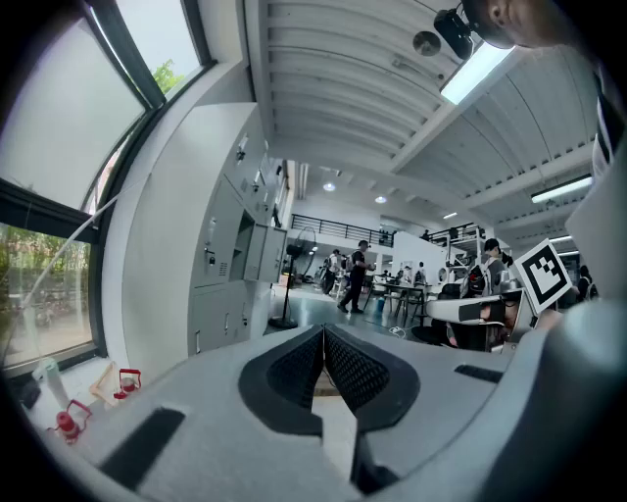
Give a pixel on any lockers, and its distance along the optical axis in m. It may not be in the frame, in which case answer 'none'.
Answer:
(226,263), 0.7 m
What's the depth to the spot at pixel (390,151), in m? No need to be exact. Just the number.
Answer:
1.8
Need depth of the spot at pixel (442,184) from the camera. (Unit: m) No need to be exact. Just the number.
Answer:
2.2
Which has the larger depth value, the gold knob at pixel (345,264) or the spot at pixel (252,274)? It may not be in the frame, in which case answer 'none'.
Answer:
none
